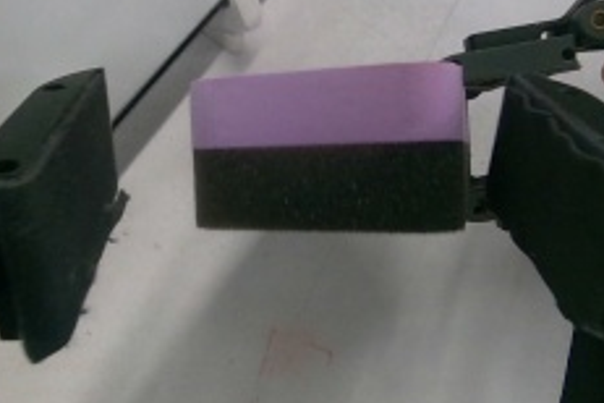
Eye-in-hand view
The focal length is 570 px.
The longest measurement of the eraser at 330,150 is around 2 inches.
